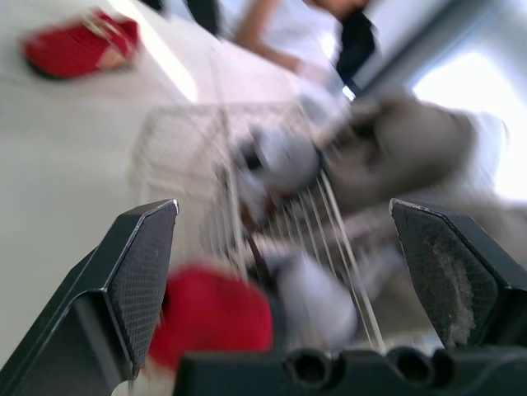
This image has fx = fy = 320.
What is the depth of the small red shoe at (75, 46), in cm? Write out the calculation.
True size ≈ 14.8 cm
Opposite edges: (24, 57), (138, 33)
Size in the image = √((138 − 24)² + (57 − 33)²) = 116 px
Distance = focal length × true size / size in the image = 320 × 14.8 / 116 = 40.8 cm
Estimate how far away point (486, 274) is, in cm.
6.2
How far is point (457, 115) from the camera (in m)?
0.217
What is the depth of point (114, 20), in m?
0.438
